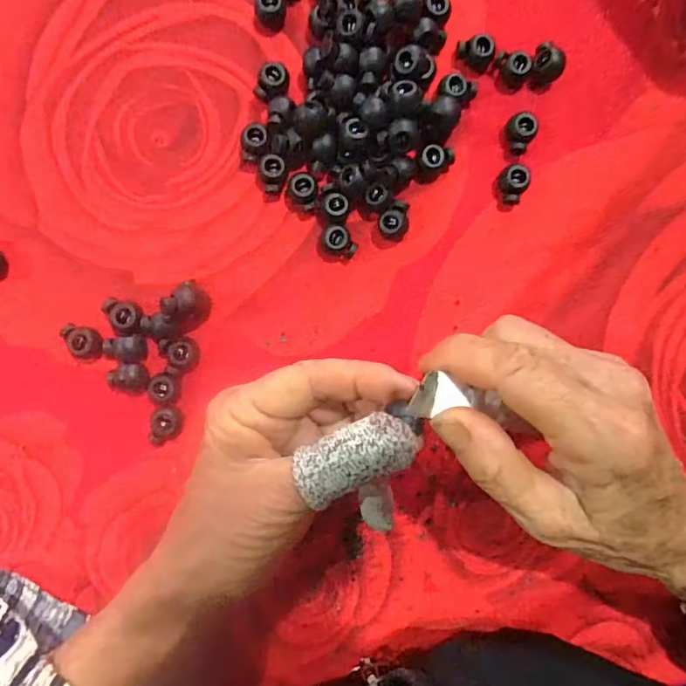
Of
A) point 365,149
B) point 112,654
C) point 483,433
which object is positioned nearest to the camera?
point 483,433

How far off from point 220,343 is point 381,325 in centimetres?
8.3

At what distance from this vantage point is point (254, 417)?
0.198 metres

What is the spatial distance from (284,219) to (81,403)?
0.138m

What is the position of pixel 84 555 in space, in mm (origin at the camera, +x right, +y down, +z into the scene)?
(-129, 106, 245)

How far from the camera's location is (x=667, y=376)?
0.259 meters

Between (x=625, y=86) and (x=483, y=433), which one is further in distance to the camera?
(x=625, y=86)

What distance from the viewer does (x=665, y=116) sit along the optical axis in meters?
0.258

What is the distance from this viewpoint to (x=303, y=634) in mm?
248

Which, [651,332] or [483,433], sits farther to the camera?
[651,332]

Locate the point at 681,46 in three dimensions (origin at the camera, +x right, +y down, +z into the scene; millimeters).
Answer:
(179, -157, 260)

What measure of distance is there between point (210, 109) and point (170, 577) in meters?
0.217

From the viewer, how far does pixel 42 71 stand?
241 millimetres

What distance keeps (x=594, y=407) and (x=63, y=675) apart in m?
0.227

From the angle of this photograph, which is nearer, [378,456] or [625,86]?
[378,456]

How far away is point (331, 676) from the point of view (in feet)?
0.806

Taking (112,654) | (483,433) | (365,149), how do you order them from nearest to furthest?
(483,433) → (112,654) → (365,149)

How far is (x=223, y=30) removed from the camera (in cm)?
24.9

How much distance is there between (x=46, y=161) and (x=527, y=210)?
0.244 m

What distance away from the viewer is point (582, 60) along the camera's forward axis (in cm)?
25.4

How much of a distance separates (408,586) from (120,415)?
0.561 ft

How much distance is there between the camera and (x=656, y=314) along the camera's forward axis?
0.857 ft

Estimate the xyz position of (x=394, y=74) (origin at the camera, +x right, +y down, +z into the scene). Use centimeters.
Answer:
(2.4, -12.8, 23.5)
